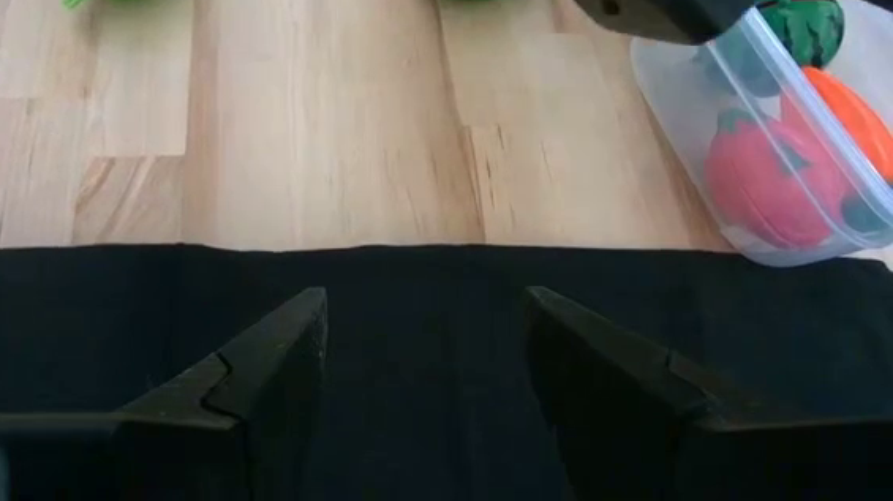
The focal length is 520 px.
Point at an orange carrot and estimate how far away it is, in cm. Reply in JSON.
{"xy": [854, 105], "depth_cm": 23.5}
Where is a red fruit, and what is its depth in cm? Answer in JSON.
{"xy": [764, 177], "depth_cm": 23.0}
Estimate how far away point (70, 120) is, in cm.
24.3
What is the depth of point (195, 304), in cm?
19.9
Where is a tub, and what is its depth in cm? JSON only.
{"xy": [768, 138], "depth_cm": 22.1}
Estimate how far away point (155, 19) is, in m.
0.27
